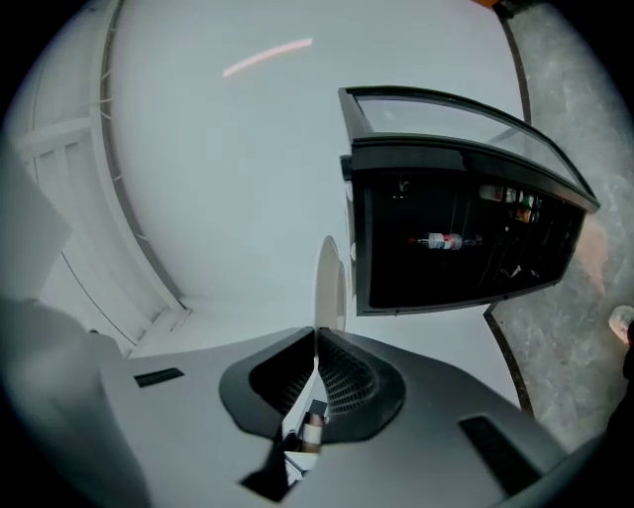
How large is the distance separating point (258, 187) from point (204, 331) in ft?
4.051

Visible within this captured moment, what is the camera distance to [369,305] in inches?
14.11

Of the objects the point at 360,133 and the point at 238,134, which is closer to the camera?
the point at 360,133

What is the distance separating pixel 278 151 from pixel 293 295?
2.478 feet

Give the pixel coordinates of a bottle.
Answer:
(440, 240)

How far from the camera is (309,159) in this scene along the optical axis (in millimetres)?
511

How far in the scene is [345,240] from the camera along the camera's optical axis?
66.9 cm

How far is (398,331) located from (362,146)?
38.42 inches

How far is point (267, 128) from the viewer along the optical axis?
1.505 ft

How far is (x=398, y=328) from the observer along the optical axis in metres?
0.800

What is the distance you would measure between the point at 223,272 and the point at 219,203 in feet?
1.527

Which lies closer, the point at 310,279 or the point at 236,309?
the point at 310,279

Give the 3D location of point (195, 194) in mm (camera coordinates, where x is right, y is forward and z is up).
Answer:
(-660, 643, 318)

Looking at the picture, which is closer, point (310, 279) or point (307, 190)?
point (307, 190)

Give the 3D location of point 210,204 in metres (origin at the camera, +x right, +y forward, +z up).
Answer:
(-0.562, 0.662, 0.257)

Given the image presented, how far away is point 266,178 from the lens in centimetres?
56.6

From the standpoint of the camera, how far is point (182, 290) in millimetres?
1145

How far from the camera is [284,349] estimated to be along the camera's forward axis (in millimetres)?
75
